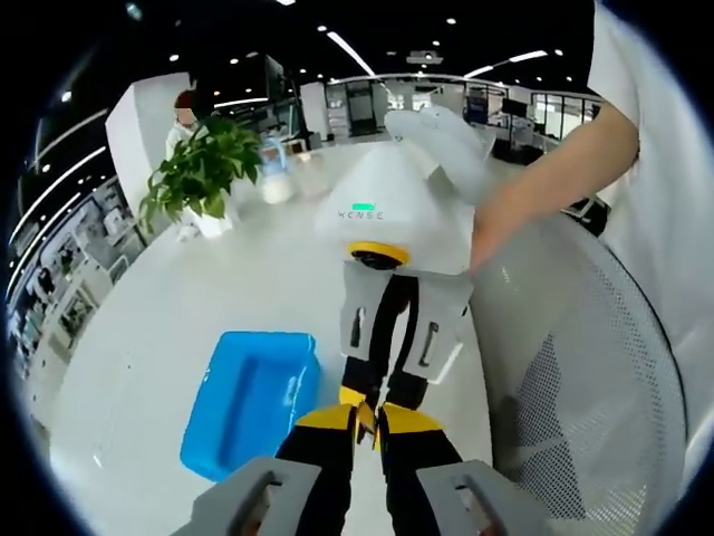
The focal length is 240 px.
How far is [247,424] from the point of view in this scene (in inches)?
8.05

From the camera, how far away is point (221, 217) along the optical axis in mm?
491

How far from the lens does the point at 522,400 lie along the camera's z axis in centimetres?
20.3

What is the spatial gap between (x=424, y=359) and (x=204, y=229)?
2.284 ft

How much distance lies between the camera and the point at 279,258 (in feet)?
1.42

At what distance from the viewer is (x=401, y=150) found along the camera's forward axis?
3.42 inches

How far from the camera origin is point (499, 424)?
0.672 feet

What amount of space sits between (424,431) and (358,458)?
14.9cm

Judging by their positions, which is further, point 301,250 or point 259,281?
point 301,250

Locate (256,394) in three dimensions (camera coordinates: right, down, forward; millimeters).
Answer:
(-133, 121, 233)

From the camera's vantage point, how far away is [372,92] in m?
3.99

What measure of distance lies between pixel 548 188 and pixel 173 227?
4.045 feet

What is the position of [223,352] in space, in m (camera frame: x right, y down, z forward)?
(-0.169, 0.071, 0.228)

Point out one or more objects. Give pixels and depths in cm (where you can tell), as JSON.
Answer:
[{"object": "mesh chair", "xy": [592, 402]}, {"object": "container", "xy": [252, 396], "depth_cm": 23.1}]

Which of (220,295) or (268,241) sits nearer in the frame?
(220,295)

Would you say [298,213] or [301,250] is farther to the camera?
[298,213]

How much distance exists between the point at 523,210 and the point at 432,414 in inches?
8.08

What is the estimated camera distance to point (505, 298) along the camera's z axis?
27.1 centimetres
